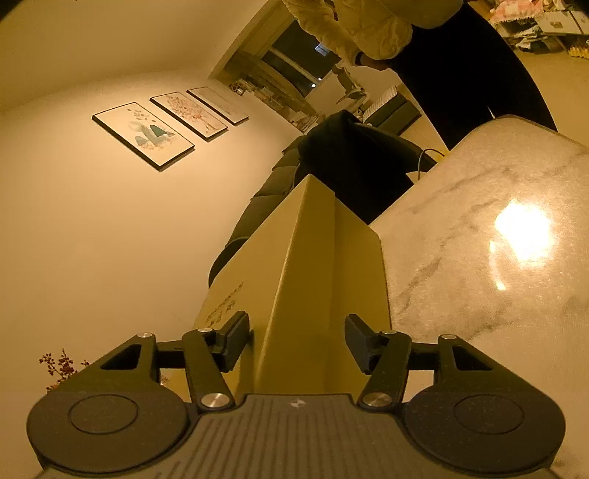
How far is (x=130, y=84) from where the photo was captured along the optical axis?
6.041ft

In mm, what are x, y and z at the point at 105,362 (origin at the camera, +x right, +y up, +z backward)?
(-59, -33, -65)

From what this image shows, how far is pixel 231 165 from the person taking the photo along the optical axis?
216.7cm

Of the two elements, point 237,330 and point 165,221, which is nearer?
point 237,330

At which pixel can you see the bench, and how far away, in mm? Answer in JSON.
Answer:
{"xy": [478, 240], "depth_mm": 213}

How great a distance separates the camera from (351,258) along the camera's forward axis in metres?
0.253

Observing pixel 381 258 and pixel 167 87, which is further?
pixel 167 87

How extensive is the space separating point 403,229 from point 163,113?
2349mm

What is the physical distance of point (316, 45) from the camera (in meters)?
3.640

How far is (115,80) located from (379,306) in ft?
9.203

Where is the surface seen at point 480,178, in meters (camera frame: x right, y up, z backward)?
(0.197, 0.081, -0.242)

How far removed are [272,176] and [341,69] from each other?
2745 millimetres

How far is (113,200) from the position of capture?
118.6 centimetres

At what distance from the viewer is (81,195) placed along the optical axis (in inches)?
41.34

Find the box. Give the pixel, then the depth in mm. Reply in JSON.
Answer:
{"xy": [313, 240], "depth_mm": 197}

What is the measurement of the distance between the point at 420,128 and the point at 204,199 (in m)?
2.091

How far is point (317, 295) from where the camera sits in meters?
0.168

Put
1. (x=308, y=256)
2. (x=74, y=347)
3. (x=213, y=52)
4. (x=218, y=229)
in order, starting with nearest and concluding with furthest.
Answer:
(x=308, y=256) < (x=74, y=347) < (x=218, y=229) < (x=213, y=52)

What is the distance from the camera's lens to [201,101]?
252.1 centimetres
